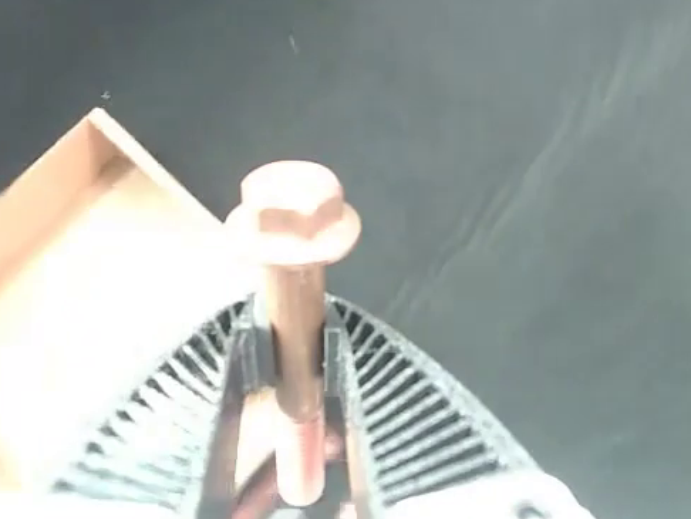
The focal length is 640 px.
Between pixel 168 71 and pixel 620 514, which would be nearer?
pixel 620 514

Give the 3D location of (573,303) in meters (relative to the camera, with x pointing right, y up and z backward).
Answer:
(0.108, -0.021, -0.302)

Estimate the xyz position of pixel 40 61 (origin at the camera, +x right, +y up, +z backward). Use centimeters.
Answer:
(-19.5, 12.6, -41.3)

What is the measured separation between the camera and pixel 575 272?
1.004ft

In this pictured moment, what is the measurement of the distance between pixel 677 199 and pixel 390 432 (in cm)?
26.5

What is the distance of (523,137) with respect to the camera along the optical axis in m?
0.33

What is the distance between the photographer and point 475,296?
31.2cm

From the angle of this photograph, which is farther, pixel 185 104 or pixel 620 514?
pixel 185 104

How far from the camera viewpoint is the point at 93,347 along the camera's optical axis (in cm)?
34.1

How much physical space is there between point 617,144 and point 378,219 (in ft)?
0.41

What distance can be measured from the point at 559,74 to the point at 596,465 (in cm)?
19.6

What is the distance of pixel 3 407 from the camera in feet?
1.11

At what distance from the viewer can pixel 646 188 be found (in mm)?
310

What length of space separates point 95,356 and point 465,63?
25.2 centimetres

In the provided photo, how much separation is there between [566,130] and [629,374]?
125 millimetres

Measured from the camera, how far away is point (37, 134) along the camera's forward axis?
395mm

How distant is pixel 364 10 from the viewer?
1.227 ft

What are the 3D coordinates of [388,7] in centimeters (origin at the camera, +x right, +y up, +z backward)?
(2.5, 14.8, -37.1)

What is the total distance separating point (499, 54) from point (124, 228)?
0.23 meters

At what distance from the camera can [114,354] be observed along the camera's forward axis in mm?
337
